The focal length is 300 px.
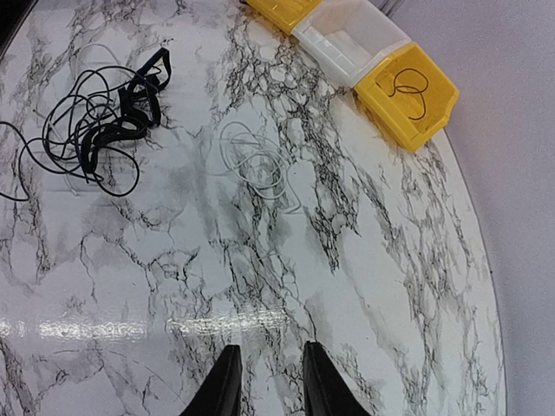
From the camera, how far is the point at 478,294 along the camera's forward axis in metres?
0.364

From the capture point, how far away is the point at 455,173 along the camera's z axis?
1.466ft

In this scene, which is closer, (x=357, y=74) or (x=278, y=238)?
(x=278, y=238)

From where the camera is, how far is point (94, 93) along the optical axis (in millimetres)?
264

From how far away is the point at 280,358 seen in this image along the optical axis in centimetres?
23.7

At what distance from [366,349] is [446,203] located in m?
0.264

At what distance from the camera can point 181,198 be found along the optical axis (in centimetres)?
25.9

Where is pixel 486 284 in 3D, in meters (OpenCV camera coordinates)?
(0.344, 0.126, 0.380)

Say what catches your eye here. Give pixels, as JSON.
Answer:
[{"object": "pale thin cord", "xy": [256, 159]}, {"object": "short black cable", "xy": [409, 87]}]

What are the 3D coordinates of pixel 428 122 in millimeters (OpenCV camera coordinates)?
(235, -123, 390)

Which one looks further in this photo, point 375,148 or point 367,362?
point 375,148

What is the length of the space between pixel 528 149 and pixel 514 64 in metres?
0.151

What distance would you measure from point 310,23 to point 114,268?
388 millimetres

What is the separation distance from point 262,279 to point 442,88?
431mm

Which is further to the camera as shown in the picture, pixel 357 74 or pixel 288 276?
pixel 357 74

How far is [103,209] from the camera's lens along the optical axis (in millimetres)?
229

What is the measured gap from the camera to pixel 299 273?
0.900 feet

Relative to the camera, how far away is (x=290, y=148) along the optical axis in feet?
1.070
